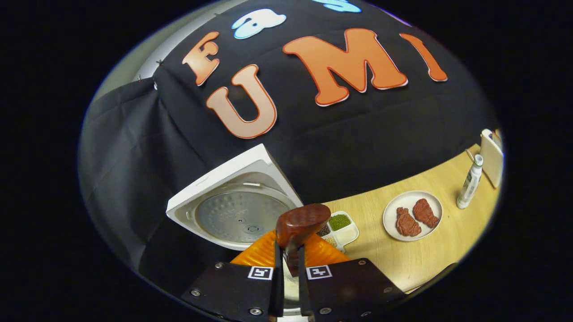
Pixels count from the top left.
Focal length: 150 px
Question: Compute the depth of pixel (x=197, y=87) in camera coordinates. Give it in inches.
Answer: 18.1

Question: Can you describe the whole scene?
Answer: A fisheye view shows a gripper with orange fingers and black-and-white markers holding a reddish-brown object. Around it are an open white appliance with a round metallic interior and a light wooden table with a plate of brown food, a container of green contents and a bottle. Behind them, large colourful letters, including a big U, M and I, hang on a black cloth.

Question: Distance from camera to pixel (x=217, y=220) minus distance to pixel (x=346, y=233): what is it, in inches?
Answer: -6.6

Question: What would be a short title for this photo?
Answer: Robot gripper at a food table

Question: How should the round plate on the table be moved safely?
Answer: Keep it level and hold it by the rim so the brown pieces on it don't slide off.

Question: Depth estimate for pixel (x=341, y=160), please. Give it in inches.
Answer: 21.2

